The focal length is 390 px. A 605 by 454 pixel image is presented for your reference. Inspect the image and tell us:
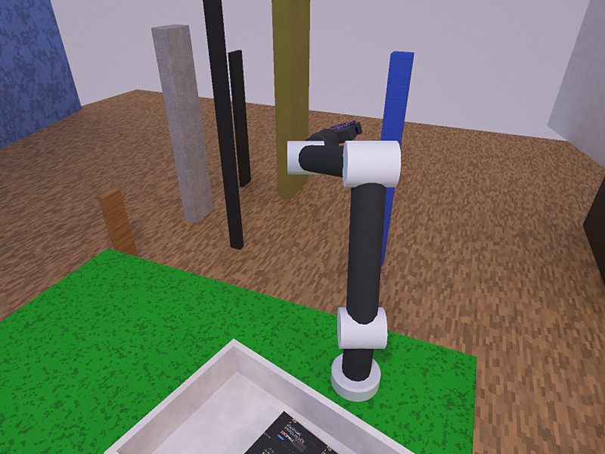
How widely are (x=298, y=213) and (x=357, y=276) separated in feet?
7.020

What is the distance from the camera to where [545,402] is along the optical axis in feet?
4.977

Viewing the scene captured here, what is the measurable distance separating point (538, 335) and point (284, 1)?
2.194 meters

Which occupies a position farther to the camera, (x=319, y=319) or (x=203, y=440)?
(x=319, y=319)

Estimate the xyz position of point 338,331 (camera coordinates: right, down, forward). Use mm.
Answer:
(62, 182, 681)

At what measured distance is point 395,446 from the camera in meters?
0.566

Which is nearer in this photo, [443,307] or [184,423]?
[184,423]

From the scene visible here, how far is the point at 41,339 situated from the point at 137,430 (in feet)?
1.298

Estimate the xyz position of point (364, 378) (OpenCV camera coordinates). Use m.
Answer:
(0.111, 0.272, 0.704)

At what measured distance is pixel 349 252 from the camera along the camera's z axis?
2.042 ft

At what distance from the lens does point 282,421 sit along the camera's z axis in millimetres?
655

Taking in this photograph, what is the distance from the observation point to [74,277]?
3.285 ft

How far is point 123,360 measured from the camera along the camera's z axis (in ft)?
2.570

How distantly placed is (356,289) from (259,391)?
0.918 ft

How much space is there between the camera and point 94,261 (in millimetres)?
1058

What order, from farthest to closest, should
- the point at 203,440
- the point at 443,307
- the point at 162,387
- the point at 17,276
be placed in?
1. the point at 17,276
2. the point at 443,307
3. the point at 162,387
4. the point at 203,440

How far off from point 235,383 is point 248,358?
69 mm

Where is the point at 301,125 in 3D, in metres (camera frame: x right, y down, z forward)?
(-0.008, -0.724, 2.794)

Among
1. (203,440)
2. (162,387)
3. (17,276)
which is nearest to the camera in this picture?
(203,440)

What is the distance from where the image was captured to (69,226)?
2580 mm

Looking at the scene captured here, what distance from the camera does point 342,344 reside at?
0.642 m

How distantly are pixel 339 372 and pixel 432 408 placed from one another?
173 millimetres
